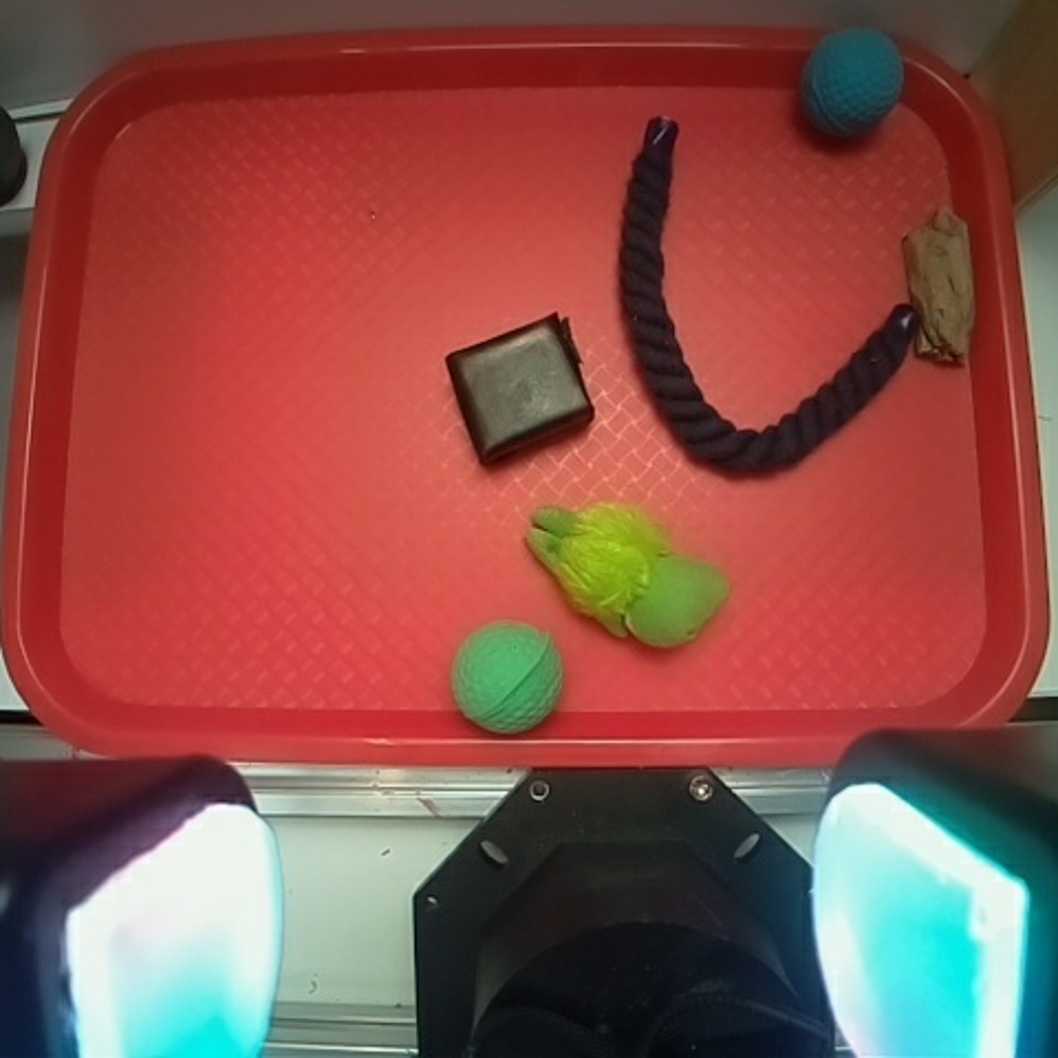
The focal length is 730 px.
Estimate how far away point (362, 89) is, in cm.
31.6
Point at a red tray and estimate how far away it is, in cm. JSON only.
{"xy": [95, 441], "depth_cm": 30.7}
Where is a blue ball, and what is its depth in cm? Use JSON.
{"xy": [854, 82], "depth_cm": 27.8}
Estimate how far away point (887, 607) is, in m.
0.288
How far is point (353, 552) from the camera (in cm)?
29.8
